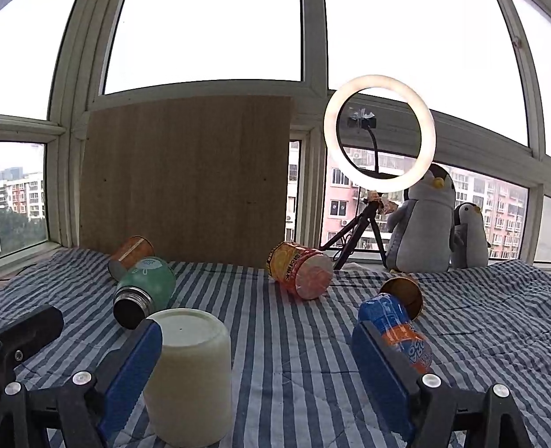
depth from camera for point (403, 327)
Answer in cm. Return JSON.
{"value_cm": 24.2}
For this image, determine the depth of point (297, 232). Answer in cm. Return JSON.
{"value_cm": 69.6}
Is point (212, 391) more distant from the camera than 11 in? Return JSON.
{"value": false}
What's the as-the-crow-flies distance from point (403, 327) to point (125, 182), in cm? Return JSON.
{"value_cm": 64.2}
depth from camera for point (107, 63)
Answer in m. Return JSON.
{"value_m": 0.604}
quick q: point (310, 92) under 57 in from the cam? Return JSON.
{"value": true}
